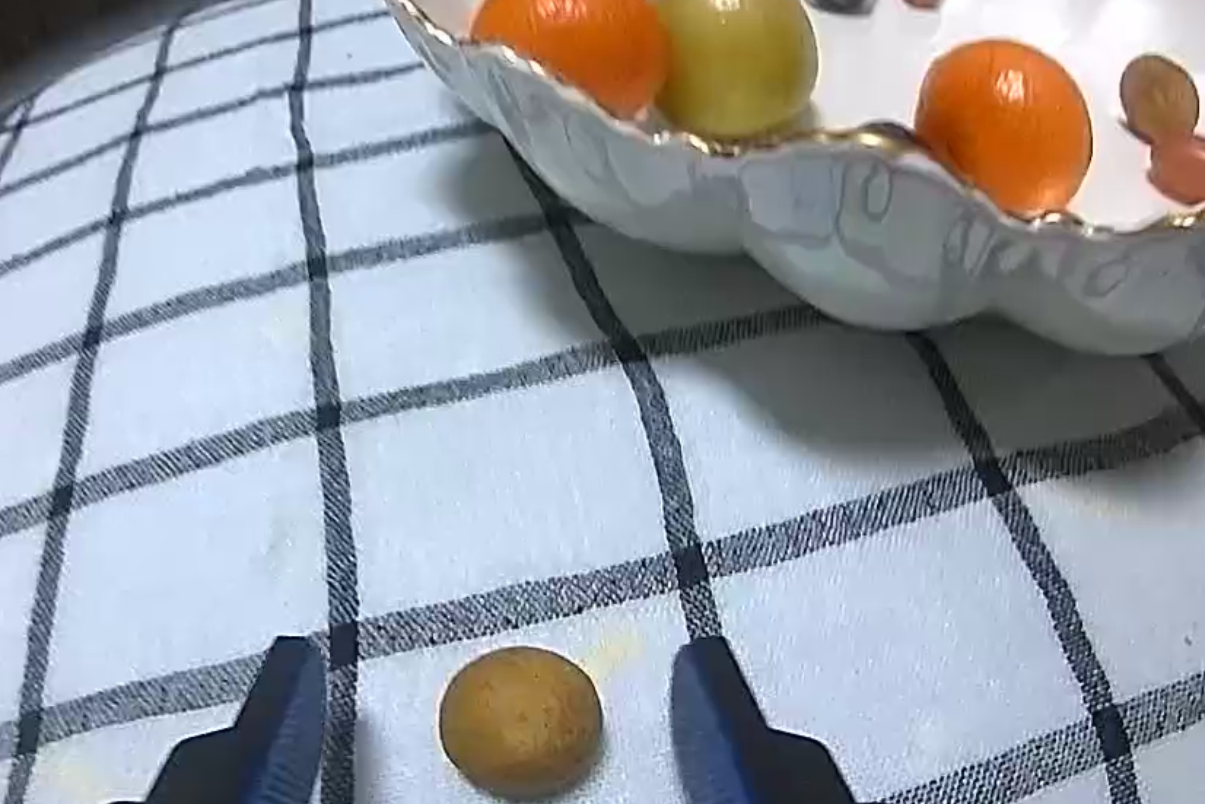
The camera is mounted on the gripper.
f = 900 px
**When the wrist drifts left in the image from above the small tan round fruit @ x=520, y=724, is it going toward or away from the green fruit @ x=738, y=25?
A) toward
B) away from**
B

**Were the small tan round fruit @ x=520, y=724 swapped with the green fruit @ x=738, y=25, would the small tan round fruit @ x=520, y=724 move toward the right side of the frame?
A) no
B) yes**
B

